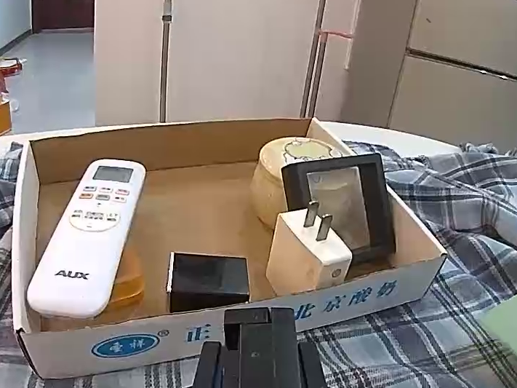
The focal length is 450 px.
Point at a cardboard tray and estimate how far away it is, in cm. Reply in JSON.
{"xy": [129, 349], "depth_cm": 19.6}
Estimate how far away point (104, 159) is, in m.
0.322
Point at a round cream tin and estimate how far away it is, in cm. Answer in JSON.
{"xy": [270, 192], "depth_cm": 29.6}
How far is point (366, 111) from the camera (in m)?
1.410
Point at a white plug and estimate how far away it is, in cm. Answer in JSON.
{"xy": [307, 251], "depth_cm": 22.9}
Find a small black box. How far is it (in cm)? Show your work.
Location: (209, 284)
Endpoints: (168, 283), (248, 278)
Size in the image = sqrt((248 - 168)**2 + (283 - 278)**2) = 80 px
Actual size ~ 4.1 cm
Depth = focal length * actual size / size in the image = 450 * 4.1 / 80 = 23.1 cm
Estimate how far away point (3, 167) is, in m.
0.323
